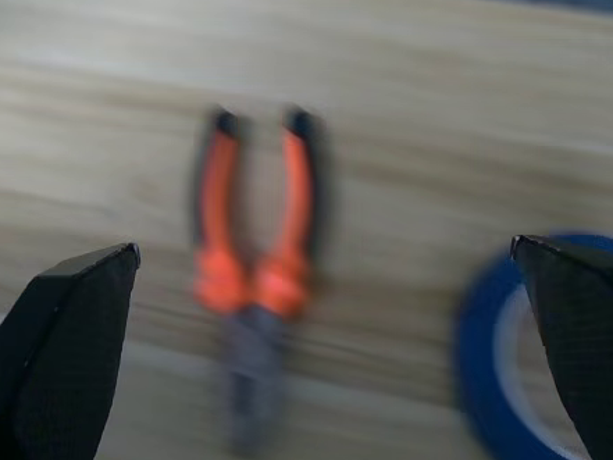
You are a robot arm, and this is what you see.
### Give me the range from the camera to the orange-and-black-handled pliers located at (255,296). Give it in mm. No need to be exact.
In camera coordinates, the orange-and-black-handled pliers located at (255,296) has a depth of 213 millimetres.

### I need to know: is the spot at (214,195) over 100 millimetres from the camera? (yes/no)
Yes.

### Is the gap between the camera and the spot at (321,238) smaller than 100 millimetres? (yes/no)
No.

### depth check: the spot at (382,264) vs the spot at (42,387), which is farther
Between the spot at (382,264) and the spot at (42,387), the one lying at greater depth is the spot at (382,264).

